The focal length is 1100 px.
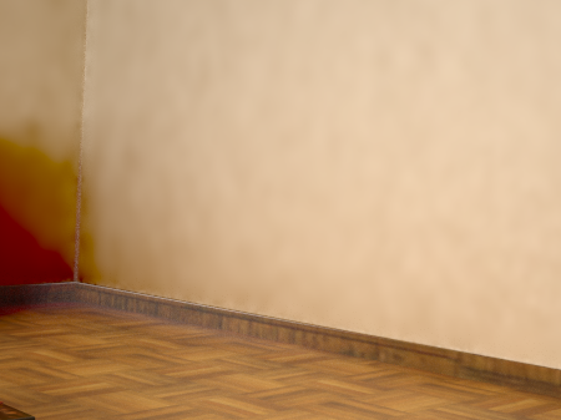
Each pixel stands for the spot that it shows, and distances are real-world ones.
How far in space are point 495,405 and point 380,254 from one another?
0.93 metres

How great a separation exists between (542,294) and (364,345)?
861mm

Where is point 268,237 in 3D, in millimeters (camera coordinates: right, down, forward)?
(-53, 120, 4904)

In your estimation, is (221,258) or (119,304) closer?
(221,258)

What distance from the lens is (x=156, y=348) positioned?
455cm

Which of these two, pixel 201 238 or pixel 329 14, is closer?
pixel 329 14

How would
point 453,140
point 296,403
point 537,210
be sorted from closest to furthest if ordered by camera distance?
1. point 296,403
2. point 537,210
3. point 453,140

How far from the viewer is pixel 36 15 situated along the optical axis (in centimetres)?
565

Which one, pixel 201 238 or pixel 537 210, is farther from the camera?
pixel 201 238

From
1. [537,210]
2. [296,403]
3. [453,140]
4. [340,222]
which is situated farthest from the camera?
[340,222]

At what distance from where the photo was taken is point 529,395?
390 cm

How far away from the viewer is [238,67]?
5.04m

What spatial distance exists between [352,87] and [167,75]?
1205 millimetres

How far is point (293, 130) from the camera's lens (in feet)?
15.7

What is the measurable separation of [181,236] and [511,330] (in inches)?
73.6

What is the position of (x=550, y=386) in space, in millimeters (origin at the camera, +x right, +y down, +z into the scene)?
(949, 620, 3917)

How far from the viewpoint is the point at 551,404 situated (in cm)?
377

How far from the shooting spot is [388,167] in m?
4.42

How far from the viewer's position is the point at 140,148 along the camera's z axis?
18.2 feet

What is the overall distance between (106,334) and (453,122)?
1.79 meters

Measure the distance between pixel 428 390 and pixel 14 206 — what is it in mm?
2625

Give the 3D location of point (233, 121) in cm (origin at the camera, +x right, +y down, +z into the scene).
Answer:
(-22, -41, 506)

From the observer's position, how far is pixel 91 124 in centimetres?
583
